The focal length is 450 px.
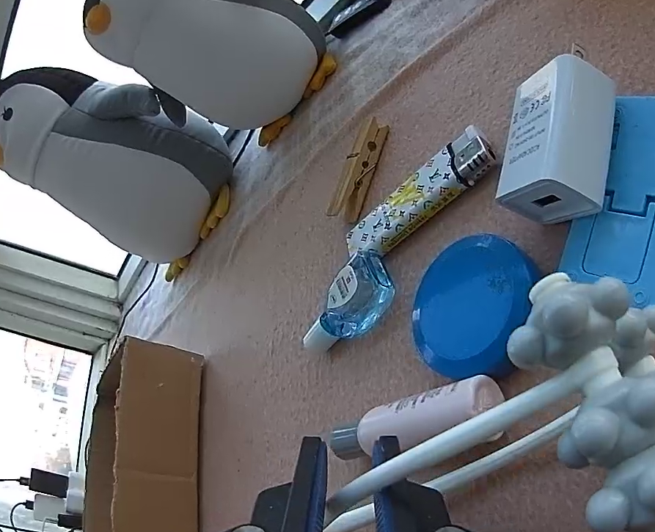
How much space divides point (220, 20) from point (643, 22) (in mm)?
280

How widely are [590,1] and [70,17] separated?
47.0 centimetres

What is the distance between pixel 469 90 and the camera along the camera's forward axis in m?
0.198

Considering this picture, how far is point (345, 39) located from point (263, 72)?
78mm

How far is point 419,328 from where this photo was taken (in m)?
0.156

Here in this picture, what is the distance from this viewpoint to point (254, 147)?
0.440m

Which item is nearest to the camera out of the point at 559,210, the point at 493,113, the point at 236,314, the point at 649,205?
the point at 649,205

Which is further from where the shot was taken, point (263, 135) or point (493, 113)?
point (263, 135)

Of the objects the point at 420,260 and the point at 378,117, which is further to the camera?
the point at 378,117

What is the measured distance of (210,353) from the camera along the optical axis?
1.119ft

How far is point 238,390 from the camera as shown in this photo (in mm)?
282

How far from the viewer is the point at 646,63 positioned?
0.122 meters

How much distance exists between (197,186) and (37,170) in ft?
0.572

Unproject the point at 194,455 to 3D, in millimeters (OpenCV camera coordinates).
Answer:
(-97, 132, 295)

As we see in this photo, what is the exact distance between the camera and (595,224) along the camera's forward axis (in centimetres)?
12.0

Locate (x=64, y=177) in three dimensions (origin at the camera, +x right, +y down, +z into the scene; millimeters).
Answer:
(-263, -97, 397)

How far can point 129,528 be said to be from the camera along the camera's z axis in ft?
0.767
